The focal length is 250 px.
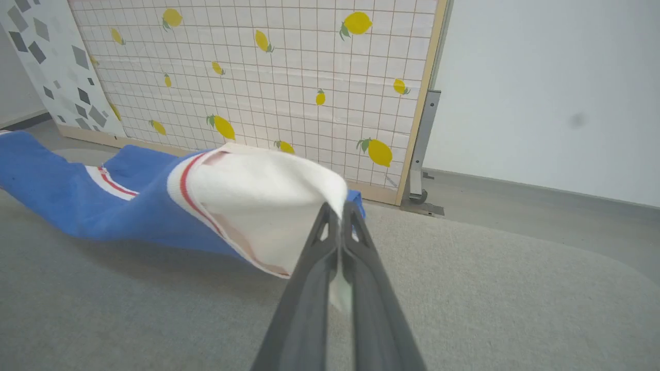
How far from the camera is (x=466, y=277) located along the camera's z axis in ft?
0.823

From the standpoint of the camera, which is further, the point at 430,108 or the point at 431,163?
the point at 431,163

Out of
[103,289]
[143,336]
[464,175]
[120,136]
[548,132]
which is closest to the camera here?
[143,336]

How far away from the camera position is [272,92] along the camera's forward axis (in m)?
0.759

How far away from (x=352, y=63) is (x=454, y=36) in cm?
30.5

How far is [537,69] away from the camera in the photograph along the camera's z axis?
2.206ft

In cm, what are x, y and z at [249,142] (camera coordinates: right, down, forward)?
(-28.1, -14.8, 89.5)

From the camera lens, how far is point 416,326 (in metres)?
0.209

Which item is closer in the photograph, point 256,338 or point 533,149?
point 256,338

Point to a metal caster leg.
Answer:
(420, 155)

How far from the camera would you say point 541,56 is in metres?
0.654

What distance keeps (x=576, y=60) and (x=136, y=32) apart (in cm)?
128.8

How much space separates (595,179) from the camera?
0.774 m

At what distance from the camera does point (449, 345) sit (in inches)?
7.81

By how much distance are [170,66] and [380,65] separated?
0.682m

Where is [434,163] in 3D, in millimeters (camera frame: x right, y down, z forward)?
(378, -78, 908)

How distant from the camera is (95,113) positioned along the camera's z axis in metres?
1.062

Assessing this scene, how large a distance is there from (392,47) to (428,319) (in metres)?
0.589
